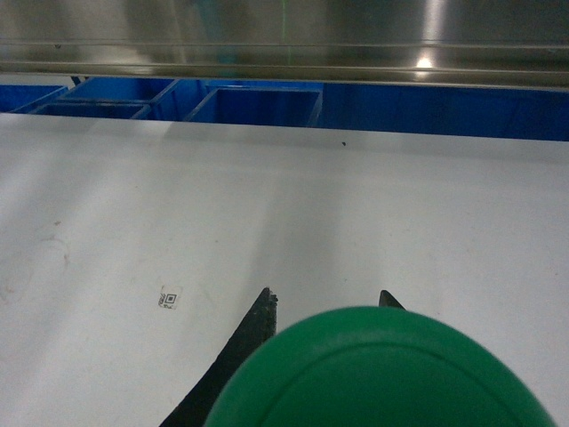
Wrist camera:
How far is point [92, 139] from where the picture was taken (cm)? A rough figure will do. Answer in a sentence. It's roughly 44 cm from the lens.
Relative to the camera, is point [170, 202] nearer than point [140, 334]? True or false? False
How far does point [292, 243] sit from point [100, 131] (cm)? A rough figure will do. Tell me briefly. approx 31 cm
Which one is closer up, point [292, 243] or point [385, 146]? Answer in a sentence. Point [292, 243] sits closer.
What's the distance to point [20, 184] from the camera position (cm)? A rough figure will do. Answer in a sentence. It's 39 cm away.
